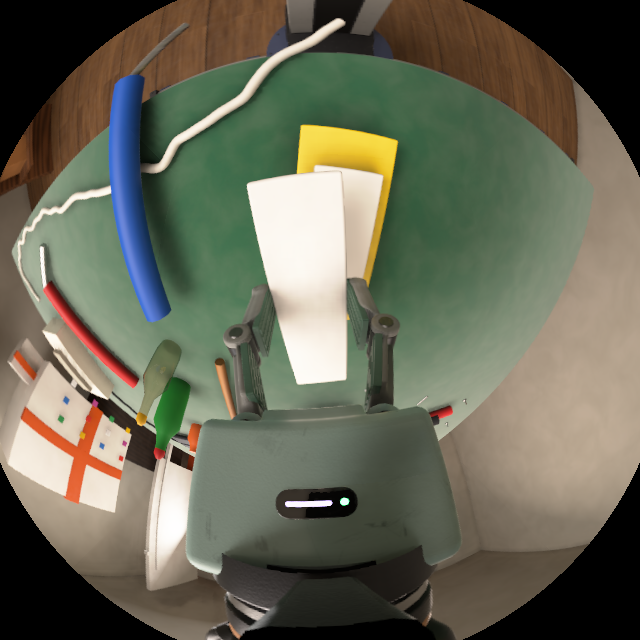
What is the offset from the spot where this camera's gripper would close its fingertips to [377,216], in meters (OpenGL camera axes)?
(0.064, 0.095, -0.052)

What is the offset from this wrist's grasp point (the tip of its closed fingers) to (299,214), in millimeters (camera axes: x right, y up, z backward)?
(-5, 47, 34)

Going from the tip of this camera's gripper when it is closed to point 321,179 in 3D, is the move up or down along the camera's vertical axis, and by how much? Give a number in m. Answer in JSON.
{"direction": "up", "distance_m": 0.062}

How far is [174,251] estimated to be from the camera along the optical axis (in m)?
0.225

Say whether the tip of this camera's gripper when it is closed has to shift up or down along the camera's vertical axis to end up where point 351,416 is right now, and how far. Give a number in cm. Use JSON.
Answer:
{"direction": "down", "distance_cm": 3.7}

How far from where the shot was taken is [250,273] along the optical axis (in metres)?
0.259

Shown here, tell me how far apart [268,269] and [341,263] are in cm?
4.4

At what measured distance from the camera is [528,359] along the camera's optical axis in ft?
4.895

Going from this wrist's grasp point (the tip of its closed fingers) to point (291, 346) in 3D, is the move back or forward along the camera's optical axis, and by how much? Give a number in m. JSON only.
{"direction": "forward", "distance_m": 0.031}

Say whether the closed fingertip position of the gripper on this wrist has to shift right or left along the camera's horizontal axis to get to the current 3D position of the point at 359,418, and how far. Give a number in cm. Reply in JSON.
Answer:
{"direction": "right", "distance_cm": 1.7}

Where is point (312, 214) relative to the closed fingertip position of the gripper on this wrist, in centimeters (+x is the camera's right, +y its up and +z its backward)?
(0.2, 4.7, 3.3)

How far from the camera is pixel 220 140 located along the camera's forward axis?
148mm

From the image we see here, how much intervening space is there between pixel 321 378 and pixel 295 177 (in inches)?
6.69

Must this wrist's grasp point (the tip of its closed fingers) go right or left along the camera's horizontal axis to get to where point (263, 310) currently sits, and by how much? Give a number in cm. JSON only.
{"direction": "left", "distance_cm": 2.6}

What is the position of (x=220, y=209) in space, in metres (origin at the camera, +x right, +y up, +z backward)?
(-0.114, 0.127, -0.201)

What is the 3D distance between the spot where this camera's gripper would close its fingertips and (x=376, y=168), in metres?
0.146

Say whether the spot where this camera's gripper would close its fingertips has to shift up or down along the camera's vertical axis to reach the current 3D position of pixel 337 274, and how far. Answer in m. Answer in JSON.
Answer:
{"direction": "up", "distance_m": 0.019}

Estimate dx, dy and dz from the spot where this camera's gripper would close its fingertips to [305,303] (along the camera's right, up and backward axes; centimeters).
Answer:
(-0.4, 0.2, -0.5)

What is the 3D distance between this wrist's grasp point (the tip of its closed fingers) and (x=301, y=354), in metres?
0.054
